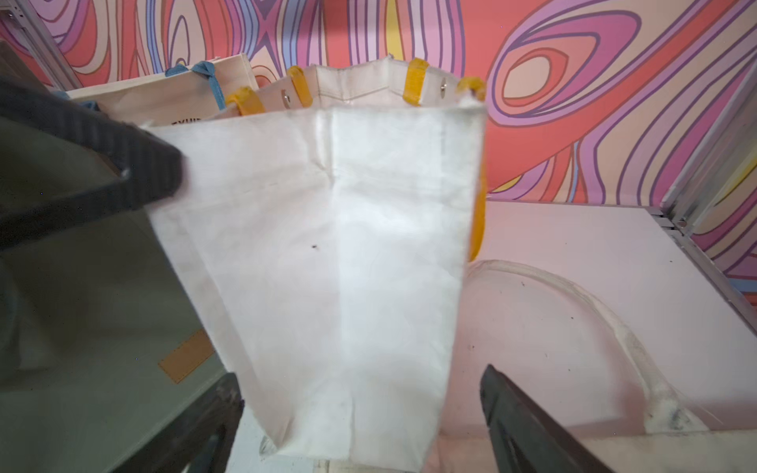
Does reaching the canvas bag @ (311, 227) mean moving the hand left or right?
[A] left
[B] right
[A]
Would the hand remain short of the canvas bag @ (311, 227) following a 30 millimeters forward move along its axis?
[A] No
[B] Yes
[B]
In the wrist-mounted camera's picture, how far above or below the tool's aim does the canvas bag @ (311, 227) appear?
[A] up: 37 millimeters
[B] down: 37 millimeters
[A]
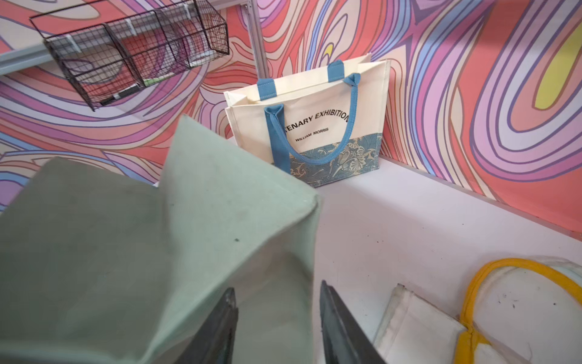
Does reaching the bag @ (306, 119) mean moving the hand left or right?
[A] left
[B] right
[B]
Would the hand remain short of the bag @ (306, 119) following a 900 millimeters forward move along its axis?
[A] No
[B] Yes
[A]
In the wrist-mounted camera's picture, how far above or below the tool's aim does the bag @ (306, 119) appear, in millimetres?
Up: 5 millimeters
